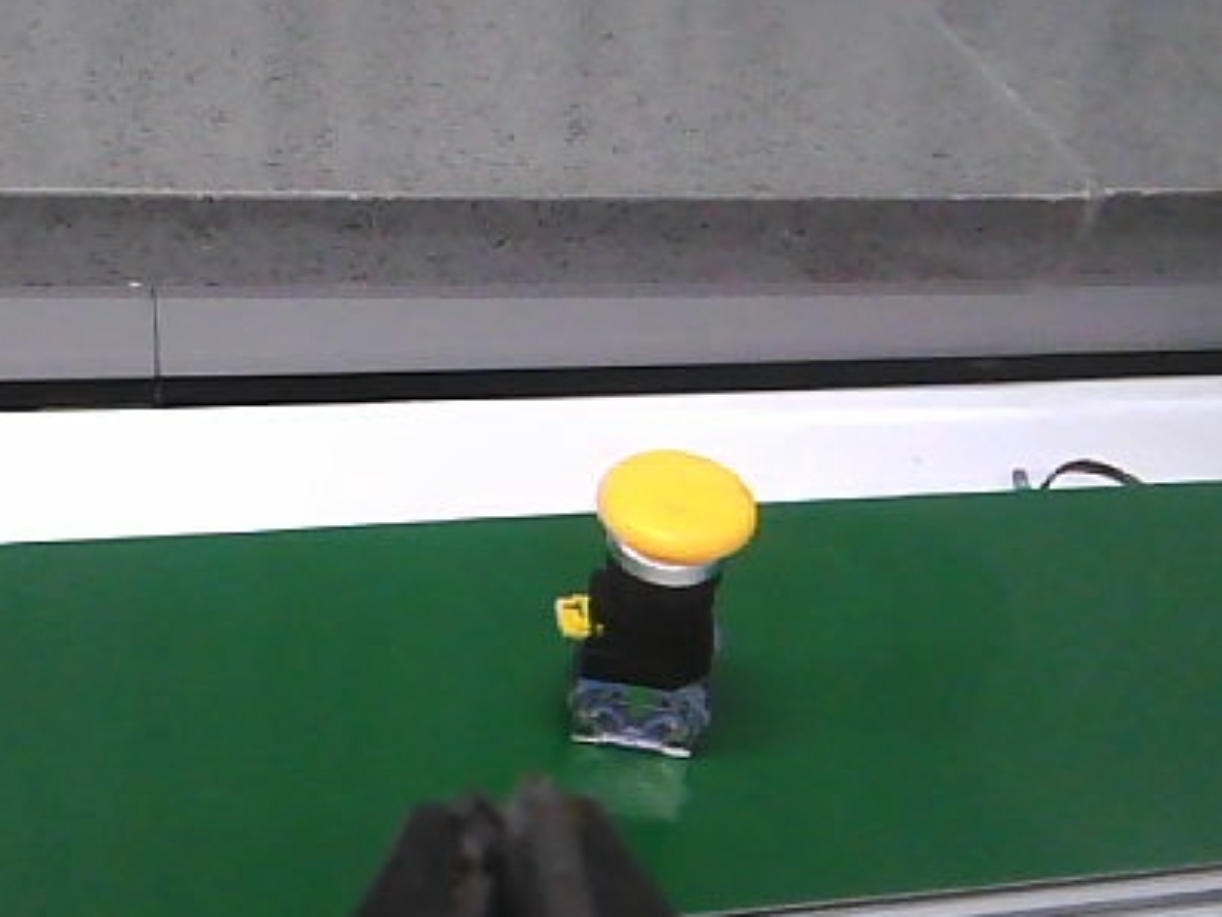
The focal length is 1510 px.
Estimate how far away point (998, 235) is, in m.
0.610
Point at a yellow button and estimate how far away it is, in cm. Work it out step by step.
Position in the image: (669, 506)
Opposite edges: (598, 507), (755, 507)
Size in the image = 755 - 598 = 157 px
Actual size ≈ 3.7 cm
Distance = focal length · actual size / size in the image = 1510 · 3.7 / 157 = 35.6 cm
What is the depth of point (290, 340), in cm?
60.2
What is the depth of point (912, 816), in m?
0.381
